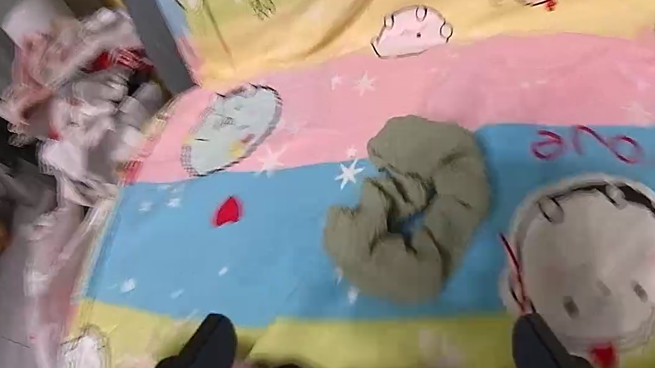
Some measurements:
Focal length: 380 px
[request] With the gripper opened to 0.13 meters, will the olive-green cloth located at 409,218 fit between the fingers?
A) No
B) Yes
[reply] B)
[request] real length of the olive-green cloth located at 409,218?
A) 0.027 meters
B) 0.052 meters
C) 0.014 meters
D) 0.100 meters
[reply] D)
